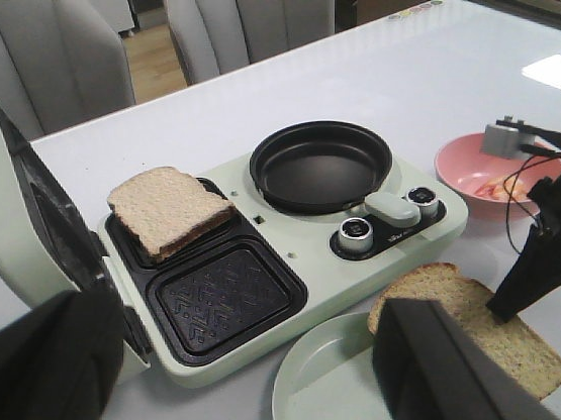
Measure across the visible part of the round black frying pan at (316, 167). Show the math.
Physical size ~ 16.4 cm
Edges: (250, 167), (390, 167)
Size in pixels = 390 - 250 = 140 px
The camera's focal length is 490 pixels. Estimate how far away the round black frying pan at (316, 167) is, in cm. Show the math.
Depth = focal length * physical size / size in pixels = 490 * 16.4 / 140 = 57.4 cm
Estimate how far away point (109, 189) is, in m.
0.729
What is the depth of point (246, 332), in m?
0.443
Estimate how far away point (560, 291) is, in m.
0.501
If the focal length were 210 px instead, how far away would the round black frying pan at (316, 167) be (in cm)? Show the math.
Depth = focal length * physical size / size in pixels = 210 * 16.4 / 140 = 24.6 cm
